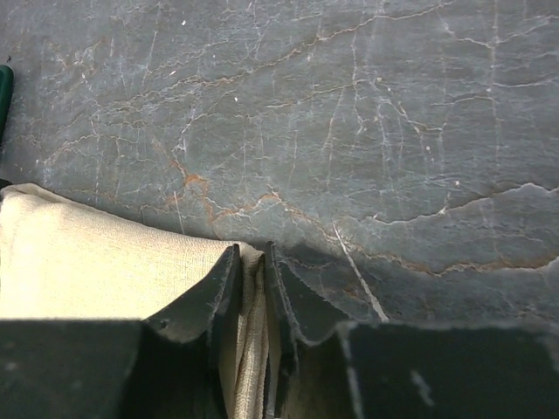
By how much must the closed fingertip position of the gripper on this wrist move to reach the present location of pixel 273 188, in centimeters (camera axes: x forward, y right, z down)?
(1.4, 0.8, -2.6)

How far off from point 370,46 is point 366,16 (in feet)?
0.042

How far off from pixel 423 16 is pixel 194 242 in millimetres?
131

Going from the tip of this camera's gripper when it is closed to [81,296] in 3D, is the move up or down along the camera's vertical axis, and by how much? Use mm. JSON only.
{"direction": "down", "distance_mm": 33}

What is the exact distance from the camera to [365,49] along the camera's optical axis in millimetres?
147

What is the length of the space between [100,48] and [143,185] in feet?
0.357

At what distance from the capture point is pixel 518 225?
11.7 centimetres

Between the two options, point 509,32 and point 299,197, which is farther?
point 299,197

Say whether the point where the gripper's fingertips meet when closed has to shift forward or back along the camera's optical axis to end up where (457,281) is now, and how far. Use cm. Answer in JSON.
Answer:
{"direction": "back", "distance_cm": 2.5}

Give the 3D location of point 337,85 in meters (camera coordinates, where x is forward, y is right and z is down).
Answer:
(0.151, 0.023, -0.049)

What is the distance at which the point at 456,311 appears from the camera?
0.404 ft

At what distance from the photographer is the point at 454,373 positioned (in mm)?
32

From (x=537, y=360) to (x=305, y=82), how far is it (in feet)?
0.468

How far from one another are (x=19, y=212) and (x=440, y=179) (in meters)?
0.258

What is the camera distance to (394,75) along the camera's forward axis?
0.459 feet

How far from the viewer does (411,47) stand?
0.138 m

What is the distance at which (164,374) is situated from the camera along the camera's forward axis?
4.1 cm

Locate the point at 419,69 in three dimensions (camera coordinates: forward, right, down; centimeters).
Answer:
(13.6, 4.9, -4.9)

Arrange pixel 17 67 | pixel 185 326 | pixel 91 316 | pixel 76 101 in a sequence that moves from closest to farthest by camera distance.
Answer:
pixel 185 326, pixel 91 316, pixel 76 101, pixel 17 67

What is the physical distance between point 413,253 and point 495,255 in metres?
0.024

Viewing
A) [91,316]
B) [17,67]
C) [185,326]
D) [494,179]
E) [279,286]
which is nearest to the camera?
[185,326]

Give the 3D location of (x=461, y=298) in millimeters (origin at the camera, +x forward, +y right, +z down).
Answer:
(123, 58, 28)

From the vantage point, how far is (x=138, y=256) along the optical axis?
0.620ft

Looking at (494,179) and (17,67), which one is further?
(17,67)

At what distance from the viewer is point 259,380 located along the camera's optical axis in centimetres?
15.2

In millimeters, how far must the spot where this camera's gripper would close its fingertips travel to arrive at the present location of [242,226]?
24

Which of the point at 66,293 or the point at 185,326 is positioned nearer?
the point at 185,326
